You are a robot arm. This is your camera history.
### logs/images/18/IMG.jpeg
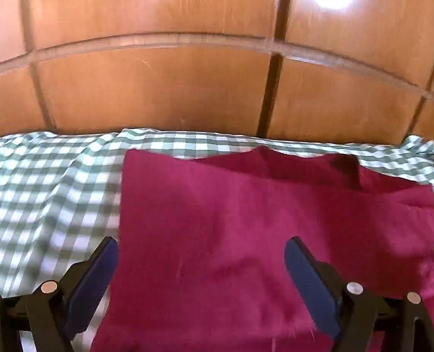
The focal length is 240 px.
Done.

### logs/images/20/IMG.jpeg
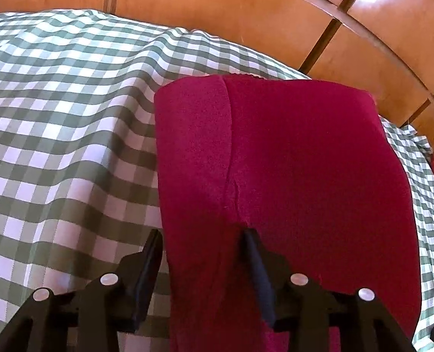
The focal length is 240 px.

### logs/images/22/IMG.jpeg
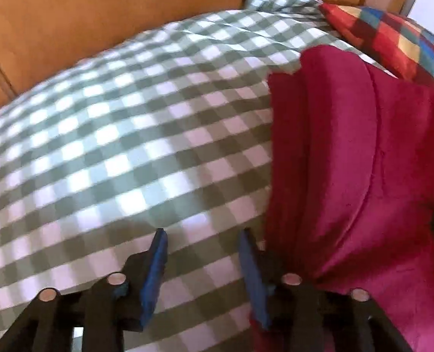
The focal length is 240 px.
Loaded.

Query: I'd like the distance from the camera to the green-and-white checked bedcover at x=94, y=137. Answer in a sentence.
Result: I'd estimate 15.0cm.
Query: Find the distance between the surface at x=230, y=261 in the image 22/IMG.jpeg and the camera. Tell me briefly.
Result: 11.6cm or so.
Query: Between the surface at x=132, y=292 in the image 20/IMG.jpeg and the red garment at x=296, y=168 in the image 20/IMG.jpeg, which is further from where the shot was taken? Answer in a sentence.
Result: It's the red garment at x=296, y=168 in the image 20/IMG.jpeg.
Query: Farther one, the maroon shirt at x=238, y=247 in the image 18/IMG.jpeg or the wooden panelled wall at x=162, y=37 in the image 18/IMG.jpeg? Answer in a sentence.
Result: The wooden panelled wall is farther.
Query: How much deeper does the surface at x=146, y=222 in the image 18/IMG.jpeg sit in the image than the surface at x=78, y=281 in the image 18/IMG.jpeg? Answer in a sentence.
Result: Depth difference is 12.0cm.
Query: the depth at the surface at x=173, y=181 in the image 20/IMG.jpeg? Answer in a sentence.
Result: It's about 13.1cm away.
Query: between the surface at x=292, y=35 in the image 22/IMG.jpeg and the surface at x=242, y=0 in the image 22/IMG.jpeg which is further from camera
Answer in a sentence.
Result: My answer is the surface at x=242, y=0 in the image 22/IMG.jpeg.
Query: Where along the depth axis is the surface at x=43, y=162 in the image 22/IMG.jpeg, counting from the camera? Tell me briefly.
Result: Maybe 13.9cm.
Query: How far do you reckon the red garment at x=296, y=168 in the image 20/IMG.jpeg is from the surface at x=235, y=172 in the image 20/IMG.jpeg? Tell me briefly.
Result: About 4.5cm apart.
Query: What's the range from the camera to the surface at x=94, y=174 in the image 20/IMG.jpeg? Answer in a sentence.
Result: The surface at x=94, y=174 in the image 20/IMG.jpeg sits about 13.6cm away.
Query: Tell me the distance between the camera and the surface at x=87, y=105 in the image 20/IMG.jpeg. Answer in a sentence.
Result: It's roughly 18.1cm from the lens.
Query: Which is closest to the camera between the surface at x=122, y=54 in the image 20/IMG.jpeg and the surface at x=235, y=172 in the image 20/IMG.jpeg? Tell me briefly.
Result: Going with the surface at x=235, y=172 in the image 20/IMG.jpeg.
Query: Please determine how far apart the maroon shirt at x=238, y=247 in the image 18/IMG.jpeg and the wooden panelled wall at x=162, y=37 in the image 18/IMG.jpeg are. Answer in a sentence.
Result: It comes to 26.8cm.
